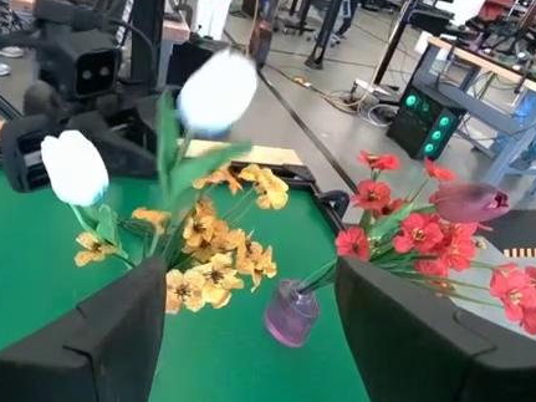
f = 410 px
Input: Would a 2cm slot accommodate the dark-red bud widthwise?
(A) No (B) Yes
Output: (A) No
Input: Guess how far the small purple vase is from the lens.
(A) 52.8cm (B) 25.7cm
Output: (A) 52.8cm
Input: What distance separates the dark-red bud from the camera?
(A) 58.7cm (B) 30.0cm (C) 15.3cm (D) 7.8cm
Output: (B) 30.0cm
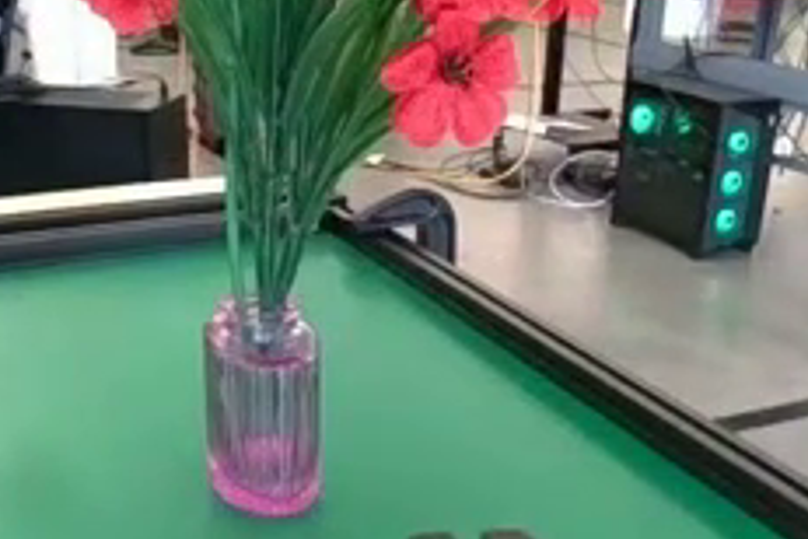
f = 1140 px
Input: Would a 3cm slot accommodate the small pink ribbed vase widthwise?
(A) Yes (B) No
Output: (B) No
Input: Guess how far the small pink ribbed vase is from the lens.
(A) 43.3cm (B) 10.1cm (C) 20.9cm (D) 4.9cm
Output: (A) 43.3cm
